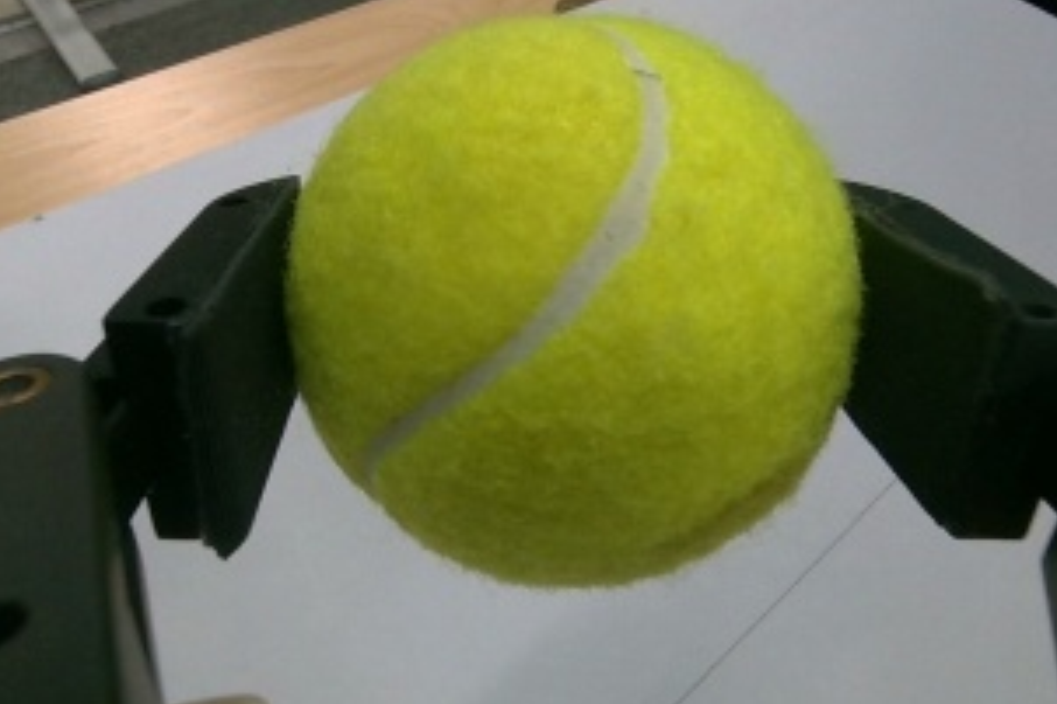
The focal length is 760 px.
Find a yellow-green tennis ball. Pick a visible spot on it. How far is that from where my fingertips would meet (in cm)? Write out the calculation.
Where the fingertips would meet: at (544, 265), depth ≈ 10.8 cm
Yellow-green tennis ball: at (575, 281), depth ≈ 7.3 cm
Forward = object depth - fingertip depth = 7.3 - 10.8 = -3.5 cm
Right of the fingertips ≈ 0.1 cm
Down from the fingertips ≈ 0.3 cm
Straight-line distance = √(forward² + right² + down²) = √((-3.5)² + 0.1² + 0.3²) = 3.5 cm
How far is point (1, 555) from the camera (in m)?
0.055
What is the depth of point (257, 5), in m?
1.711
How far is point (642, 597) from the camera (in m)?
0.244
